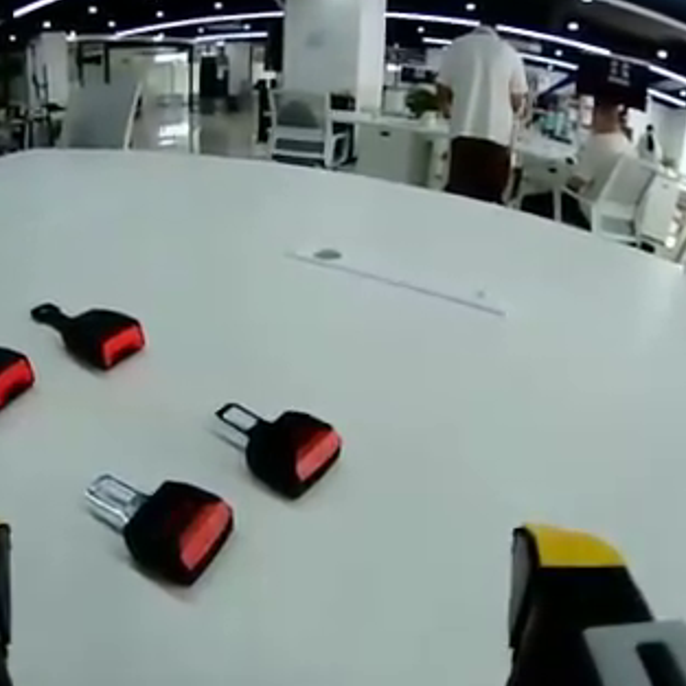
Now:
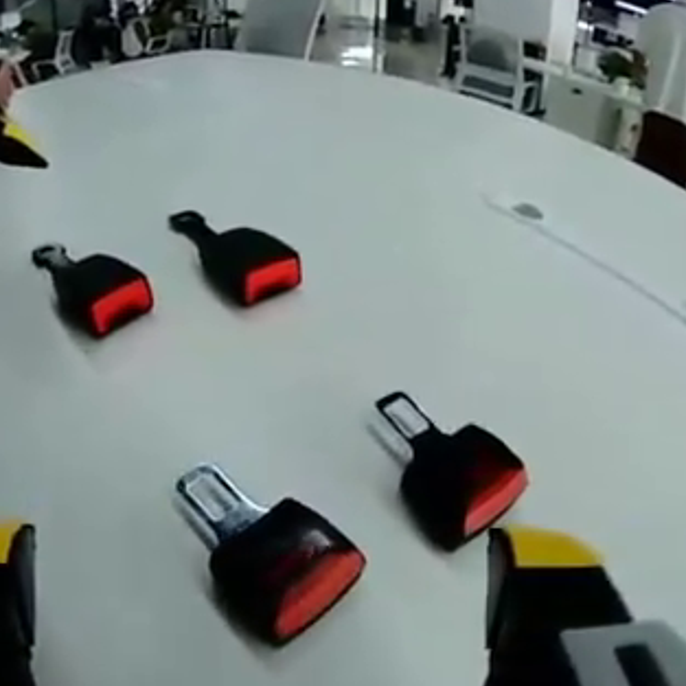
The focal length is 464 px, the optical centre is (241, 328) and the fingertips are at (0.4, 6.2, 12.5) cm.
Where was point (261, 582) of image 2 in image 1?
[164, 535]
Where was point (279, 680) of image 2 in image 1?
[196, 608]
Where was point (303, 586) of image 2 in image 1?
[190, 527]
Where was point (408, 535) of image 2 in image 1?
[260, 492]
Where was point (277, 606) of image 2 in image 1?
[179, 547]
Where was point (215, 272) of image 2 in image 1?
[77, 348]
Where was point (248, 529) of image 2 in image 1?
[144, 506]
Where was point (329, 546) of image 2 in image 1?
[207, 501]
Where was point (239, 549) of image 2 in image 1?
[142, 521]
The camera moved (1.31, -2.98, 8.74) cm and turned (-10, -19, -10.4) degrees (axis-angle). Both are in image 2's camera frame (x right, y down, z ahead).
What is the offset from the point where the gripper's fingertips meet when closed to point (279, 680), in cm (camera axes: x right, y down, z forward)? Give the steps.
Same point in image 1: (196, 608)
Lens distortion: too large to triangulate
Estimated depth ≈ 14.3 cm
Right of the camera ≈ 1.5 cm
Down from the camera ≈ 13.8 cm
From the fingertips = (right, down, depth) − fingertips = (1.5, 13.8, 14.3) − (0.4, 6.2, 12.5) = (1.1, 7.6, 1.8) cm
Would closing now pinch that exact spot? no
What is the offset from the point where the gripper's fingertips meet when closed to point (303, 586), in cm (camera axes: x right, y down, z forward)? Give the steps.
Same point in image 1: (190, 527)
Lens distortion: too large to triangulate
Estimated depth ≈ 14.8 cm
Right of the camera ≈ 2.2 cm
Down from the camera ≈ 9.3 cm
From the fingertips = (right, down, depth) − fingertips = (2.2, 9.3, 14.8) − (0.4, 6.2, 12.5) = (1.8, 3.1, 2.3) cm
Would closing now pinch that exact spot? no
